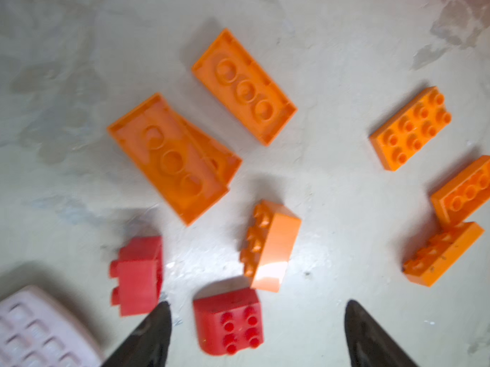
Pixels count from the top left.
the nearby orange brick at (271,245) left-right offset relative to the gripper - right 1.0 centimetres
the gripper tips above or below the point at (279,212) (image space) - below
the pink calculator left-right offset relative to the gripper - left 13.9 centimetres
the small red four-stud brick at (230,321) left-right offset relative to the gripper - left 1.7 centimetres
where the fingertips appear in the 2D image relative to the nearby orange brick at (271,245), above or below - below
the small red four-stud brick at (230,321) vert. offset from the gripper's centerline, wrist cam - down 6.6 centimetres
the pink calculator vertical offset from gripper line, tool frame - down 4.9 centimetres
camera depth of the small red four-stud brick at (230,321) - 15.9 centimetres
